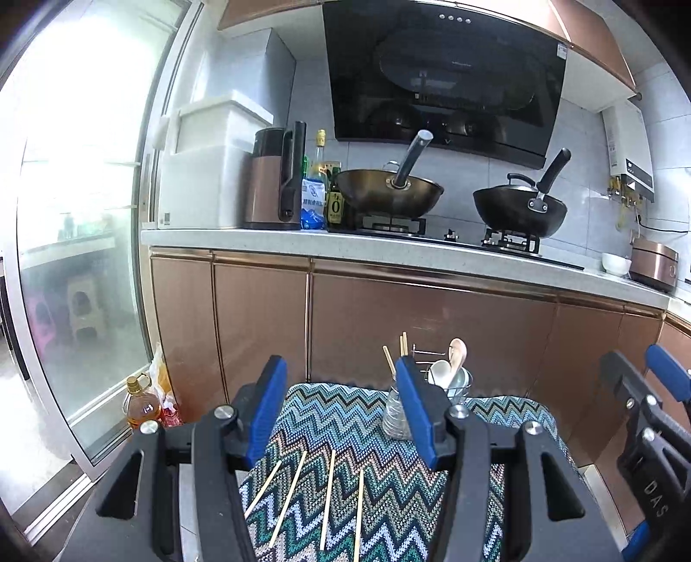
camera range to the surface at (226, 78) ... 69.6cm.
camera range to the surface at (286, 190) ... 56.4cm.
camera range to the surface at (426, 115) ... 79.7cm.
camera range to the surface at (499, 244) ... 74.3cm.
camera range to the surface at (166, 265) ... 63.0cm.
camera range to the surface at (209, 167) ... 53.6cm.
